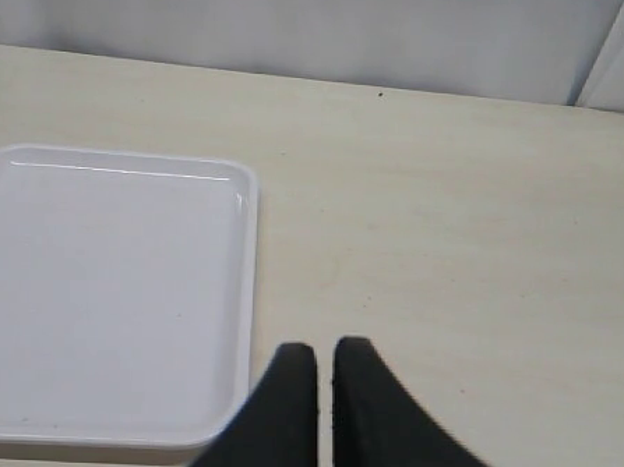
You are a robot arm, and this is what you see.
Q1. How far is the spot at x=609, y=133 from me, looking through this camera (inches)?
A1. It's about 28.0 inches away.

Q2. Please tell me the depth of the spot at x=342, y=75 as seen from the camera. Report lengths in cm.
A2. Its depth is about 74.1 centimetres.

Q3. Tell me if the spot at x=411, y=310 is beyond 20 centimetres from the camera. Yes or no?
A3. Yes.

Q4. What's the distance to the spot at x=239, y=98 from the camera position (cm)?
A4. Estimated at 67.2 centimetres.

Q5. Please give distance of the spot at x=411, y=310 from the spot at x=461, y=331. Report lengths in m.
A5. roughly 0.033 metres

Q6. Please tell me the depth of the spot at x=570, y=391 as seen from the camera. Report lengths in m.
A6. The camera is 0.396 metres from the spot at x=570, y=391.

